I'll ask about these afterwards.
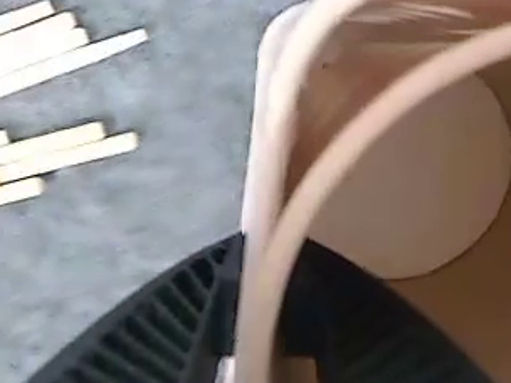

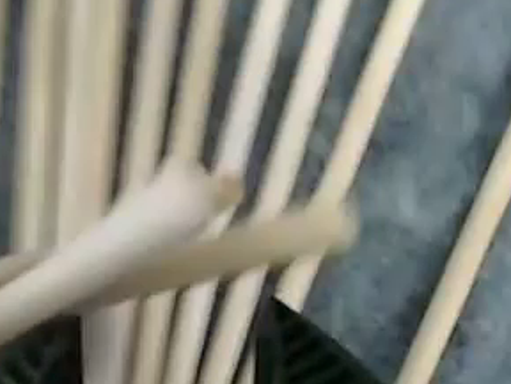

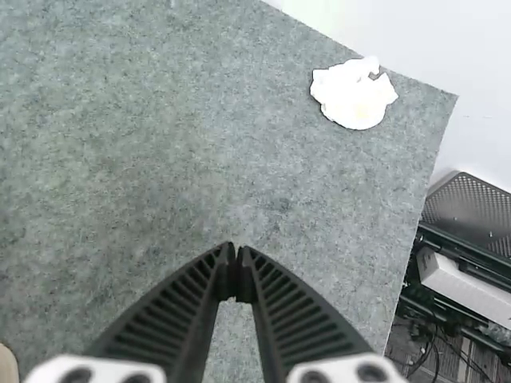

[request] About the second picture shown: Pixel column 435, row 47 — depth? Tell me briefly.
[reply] Somewhere near 13.1cm.
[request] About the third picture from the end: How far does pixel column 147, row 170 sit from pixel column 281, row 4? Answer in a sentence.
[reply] I'd say 6.8cm.
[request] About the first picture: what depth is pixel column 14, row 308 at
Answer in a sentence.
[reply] It's 25.5cm away.
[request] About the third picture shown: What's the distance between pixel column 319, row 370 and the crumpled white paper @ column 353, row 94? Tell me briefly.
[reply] ~27.7cm
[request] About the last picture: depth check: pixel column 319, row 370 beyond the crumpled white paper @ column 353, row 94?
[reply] nope
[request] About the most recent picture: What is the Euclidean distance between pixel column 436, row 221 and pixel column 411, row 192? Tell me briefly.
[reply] approx 87.8cm
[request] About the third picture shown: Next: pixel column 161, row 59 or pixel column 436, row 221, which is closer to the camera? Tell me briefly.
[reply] Pixel column 161, row 59, by the look of it.
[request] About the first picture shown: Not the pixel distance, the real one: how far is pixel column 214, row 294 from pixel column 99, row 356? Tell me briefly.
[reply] Estimated: 2.1cm.
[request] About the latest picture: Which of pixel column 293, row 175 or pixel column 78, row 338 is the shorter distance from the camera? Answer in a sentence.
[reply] Pixel column 78, row 338 is nearer the lens.
